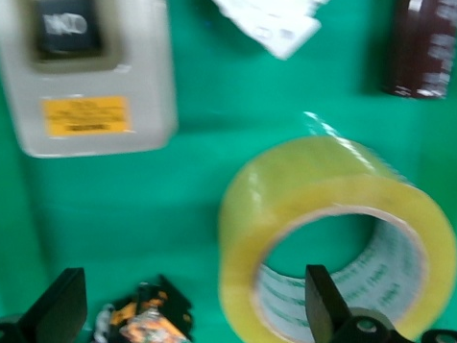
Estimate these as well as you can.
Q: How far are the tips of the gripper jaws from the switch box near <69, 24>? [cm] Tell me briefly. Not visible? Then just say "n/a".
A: Distance is 11.4 cm.
